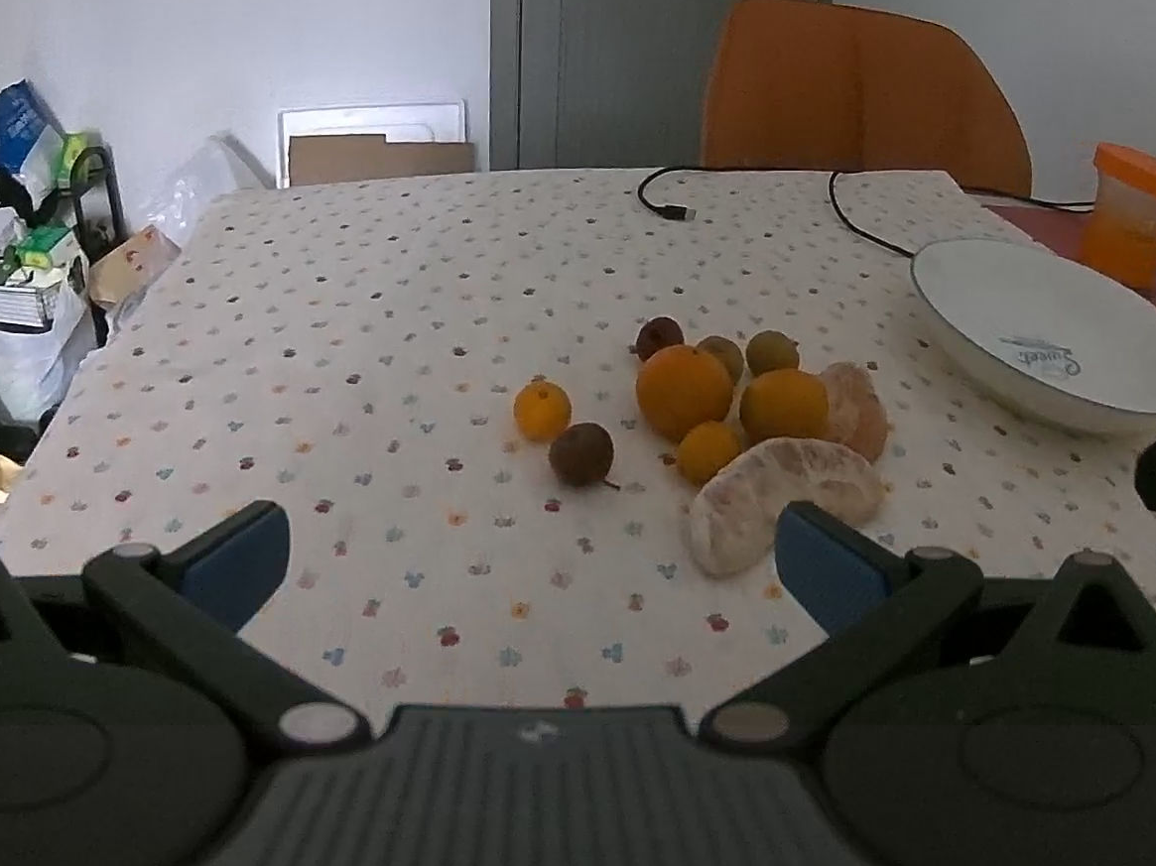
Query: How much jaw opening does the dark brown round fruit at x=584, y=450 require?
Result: 2.5 cm or so.
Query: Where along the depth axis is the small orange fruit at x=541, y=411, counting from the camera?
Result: 30.8 cm or so.
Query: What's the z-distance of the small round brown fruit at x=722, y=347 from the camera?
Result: Its depth is about 34.3 cm.
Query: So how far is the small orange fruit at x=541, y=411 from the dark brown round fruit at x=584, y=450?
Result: That's roughly 3.1 cm.
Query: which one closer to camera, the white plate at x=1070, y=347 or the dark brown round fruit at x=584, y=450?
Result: The dark brown round fruit is the nearer one.
